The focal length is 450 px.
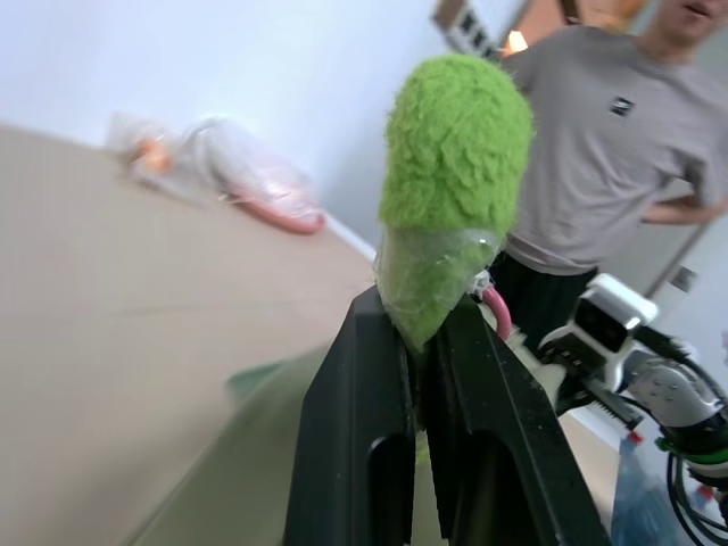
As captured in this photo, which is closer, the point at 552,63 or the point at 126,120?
the point at 126,120

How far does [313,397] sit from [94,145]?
69.5 cm

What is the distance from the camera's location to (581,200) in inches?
41.65

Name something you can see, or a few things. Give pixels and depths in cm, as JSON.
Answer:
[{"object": "green plush keychain", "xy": [455, 149], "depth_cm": 6.1}]

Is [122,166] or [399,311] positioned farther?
[122,166]

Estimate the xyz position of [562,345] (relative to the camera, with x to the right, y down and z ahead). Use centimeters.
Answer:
(15.1, 5.6, 34.6)

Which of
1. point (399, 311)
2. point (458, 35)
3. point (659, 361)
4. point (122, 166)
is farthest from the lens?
point (458, 35)

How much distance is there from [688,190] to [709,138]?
5.78 inches

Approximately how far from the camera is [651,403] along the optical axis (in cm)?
39.4

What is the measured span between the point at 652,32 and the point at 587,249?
0.50 meters

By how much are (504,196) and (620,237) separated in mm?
1214

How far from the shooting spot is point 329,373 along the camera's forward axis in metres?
0.06

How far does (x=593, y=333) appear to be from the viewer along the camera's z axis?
32.8cm

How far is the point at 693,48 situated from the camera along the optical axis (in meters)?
0.97

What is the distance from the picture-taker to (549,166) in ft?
3.52

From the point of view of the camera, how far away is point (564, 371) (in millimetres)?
334

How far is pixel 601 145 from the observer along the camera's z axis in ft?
3.37

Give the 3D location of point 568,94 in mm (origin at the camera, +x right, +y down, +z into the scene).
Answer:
(472, -419, 1048)
